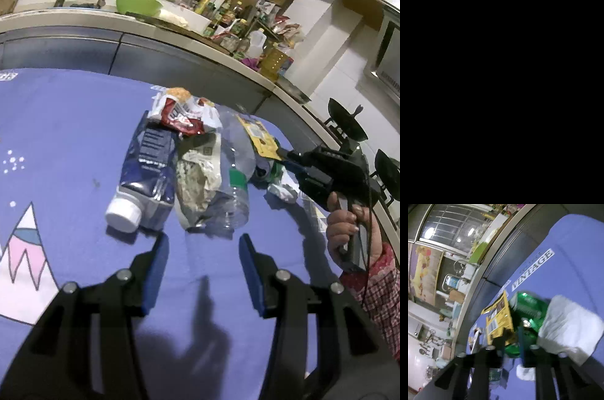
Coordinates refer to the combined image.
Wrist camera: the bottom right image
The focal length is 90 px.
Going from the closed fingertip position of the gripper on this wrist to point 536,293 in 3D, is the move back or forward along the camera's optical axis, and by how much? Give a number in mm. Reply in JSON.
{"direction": "forward", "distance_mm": 61}

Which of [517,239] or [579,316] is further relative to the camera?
[517,239]

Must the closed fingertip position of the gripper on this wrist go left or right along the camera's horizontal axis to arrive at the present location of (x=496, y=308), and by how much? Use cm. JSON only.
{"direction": "left", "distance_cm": 2.9}

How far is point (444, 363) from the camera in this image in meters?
0.930

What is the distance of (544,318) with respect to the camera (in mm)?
117

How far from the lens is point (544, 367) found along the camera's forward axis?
0.164 ft

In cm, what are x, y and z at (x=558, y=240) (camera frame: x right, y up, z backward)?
(12.6, 15.9, -16.6)

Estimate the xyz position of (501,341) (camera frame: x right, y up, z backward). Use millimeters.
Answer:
(-5, -41, -89)

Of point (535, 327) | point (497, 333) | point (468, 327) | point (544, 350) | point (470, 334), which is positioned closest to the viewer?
point (544, 350)

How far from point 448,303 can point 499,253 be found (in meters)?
1.327

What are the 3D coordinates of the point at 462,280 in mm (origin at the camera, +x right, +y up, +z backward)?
(-504, 249, -958)

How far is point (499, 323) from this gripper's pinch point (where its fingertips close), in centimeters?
3.3

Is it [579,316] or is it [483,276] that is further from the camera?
[483,276]

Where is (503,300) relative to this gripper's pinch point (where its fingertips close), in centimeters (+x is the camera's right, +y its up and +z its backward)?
(-1.5, 4.5, -3.8)

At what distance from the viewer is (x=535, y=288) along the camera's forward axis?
0.195 metres

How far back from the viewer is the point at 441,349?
1015mm

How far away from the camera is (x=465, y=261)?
878mm

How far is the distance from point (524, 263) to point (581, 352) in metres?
0.293

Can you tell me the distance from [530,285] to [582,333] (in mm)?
162

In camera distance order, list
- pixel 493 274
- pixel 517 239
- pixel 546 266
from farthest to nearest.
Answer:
pixel 493 274 > pixel 517 239 > pixel 546 266

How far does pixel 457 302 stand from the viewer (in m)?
1.284

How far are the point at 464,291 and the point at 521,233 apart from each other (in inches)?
40.69

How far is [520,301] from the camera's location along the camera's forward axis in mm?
128

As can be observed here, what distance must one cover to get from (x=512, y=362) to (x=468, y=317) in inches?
28.77

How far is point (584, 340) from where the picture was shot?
0.227 feet

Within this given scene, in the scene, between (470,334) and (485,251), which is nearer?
(485,251)

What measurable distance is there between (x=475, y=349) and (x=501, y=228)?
0.595 meters
